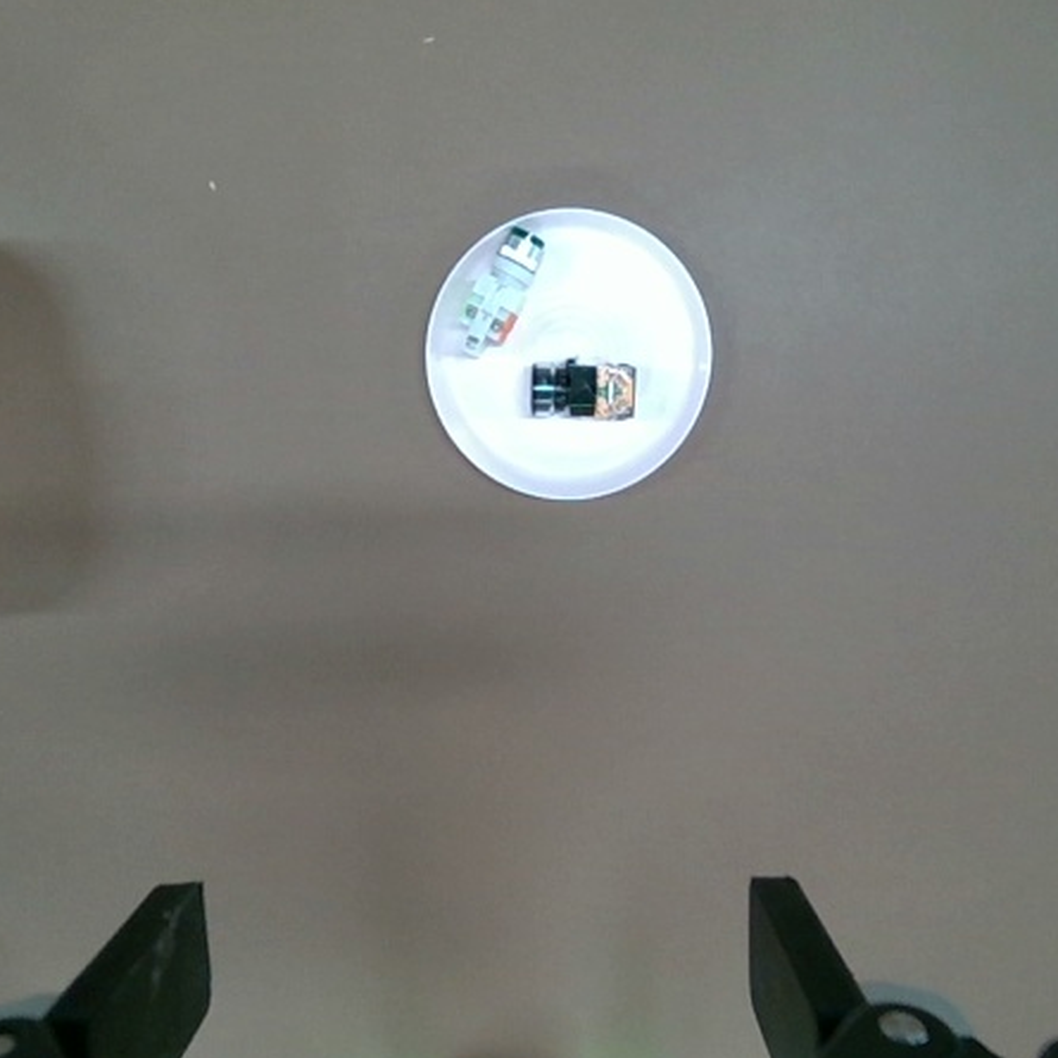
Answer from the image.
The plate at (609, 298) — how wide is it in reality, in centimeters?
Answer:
18.3 centimeters
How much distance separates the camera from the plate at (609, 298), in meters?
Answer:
0.594 meters
